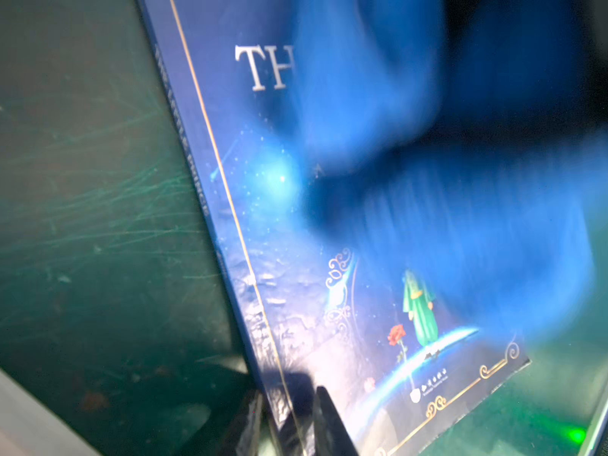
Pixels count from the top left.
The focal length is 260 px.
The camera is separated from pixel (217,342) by 85 mm.
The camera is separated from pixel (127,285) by 73 mm.
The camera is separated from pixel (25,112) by 65 mm.
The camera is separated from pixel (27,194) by 64 mm.
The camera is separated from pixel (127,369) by 73 mm.
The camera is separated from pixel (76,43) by 70 mm.
